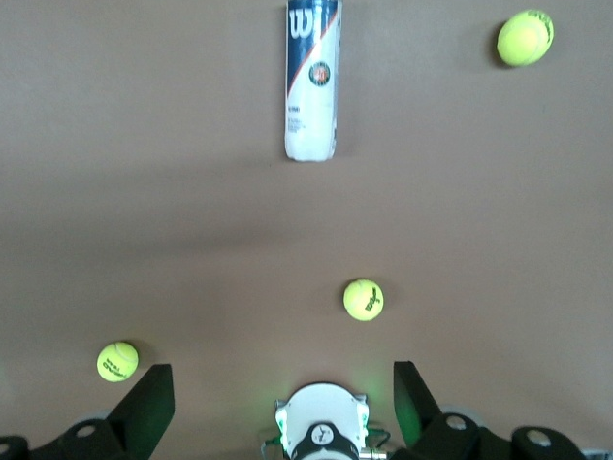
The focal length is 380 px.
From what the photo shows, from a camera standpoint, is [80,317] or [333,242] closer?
[333,242]

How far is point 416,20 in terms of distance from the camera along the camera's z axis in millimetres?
534

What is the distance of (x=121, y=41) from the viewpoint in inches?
21.26

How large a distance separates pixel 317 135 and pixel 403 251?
0.266m

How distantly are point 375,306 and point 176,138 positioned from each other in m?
0.423

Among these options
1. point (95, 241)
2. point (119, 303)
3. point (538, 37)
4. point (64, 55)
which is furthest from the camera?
point (119, 303)

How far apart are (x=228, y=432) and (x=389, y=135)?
27.03 inches

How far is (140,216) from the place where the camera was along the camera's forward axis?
0.631m

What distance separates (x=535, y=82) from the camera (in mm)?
561

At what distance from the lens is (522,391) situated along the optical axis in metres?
0.762

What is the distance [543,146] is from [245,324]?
1.950ft

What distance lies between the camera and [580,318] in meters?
0.704

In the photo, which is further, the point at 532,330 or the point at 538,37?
the point at 532,330

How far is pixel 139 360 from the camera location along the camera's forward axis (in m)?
0.731

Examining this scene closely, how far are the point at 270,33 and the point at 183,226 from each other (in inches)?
13.11

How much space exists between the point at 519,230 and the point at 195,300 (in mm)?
587

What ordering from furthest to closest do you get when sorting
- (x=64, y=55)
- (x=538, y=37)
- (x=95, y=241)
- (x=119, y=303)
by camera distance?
(x=119, y=303) > (x=95, y=241) > (x=64, y=55) > (x=538, y=37)

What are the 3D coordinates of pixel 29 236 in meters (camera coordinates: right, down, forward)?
(-0.475, 0.011, 0.641)

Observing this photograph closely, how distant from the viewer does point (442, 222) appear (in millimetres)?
637

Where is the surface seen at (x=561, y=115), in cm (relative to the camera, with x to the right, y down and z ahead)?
(39.7, -17.9, 57.7)

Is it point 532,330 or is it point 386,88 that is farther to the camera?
point 532,330

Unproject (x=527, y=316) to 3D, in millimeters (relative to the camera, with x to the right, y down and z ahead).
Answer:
(418, 165, 702)

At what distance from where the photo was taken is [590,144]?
592mm
